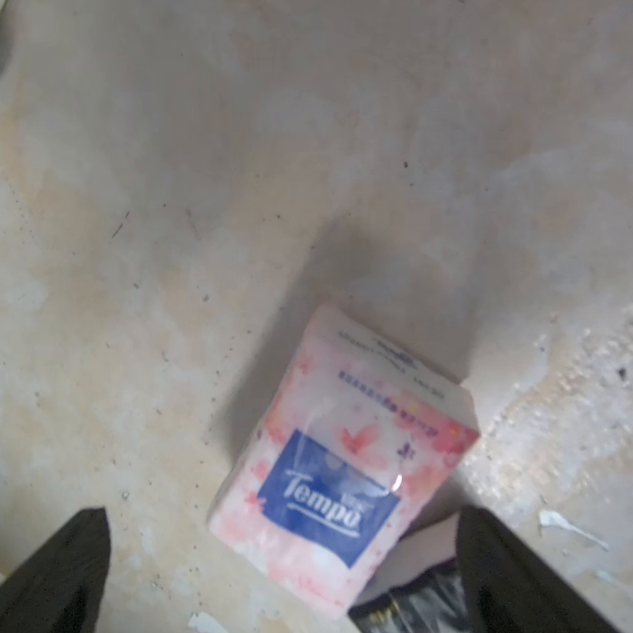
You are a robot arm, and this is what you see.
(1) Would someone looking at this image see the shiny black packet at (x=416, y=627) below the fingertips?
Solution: yes
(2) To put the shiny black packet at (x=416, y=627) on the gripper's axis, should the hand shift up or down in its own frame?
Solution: down
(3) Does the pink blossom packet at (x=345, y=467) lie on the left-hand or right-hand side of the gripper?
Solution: right
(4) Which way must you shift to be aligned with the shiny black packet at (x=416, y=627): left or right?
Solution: right
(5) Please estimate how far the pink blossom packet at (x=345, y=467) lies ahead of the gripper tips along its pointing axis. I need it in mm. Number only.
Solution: 21
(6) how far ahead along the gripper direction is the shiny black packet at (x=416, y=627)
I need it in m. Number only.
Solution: 0.007
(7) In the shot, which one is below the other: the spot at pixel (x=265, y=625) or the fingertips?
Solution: the spot at pixel (x=265, y=625)
